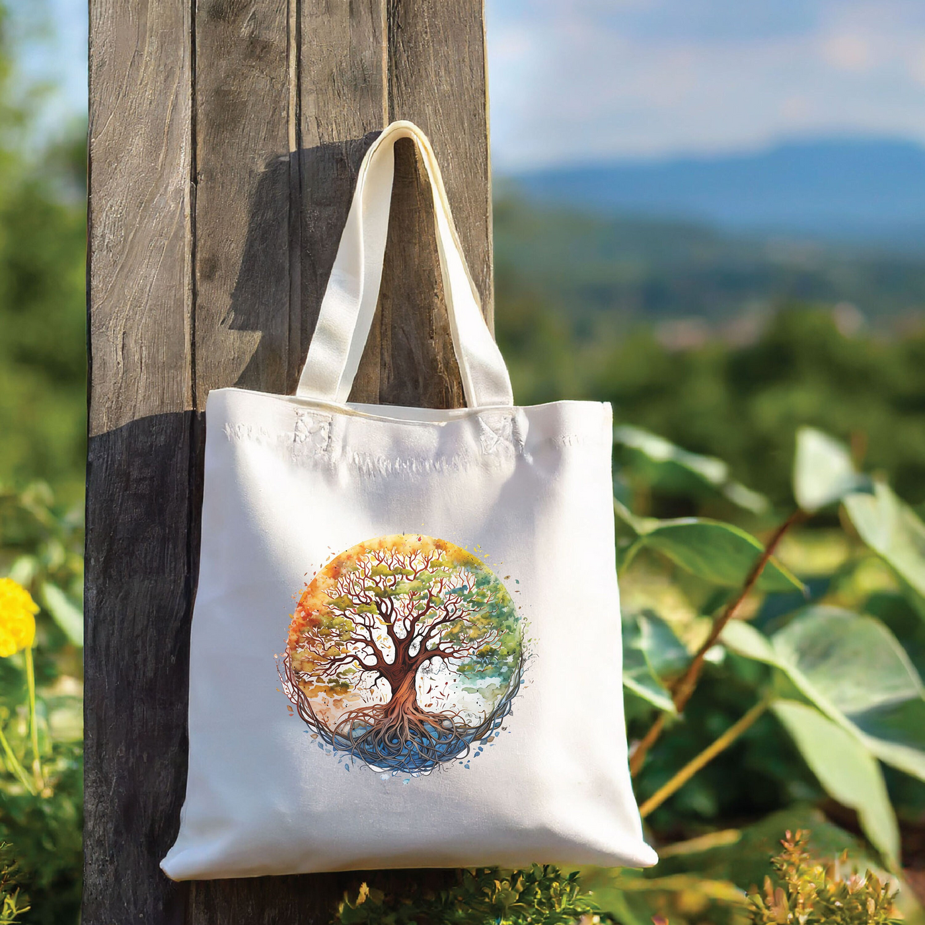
The 3D distance between the white canvas tote bag seen at x=406, y=610 and the tote bag handle seen at x=368, y=277 comes to 28 cm.
The 3D distance between the green leaf seen at x=713, y=552 and the plant stem seen at x=717, y=628 comes to 7 cm.
From the viewpoint of this photo, the tote bag handle seen at x=368, y=277 is 98 cm away.
From the lens, the plant stem seen at x=717, y=628 is about 112 cm away.
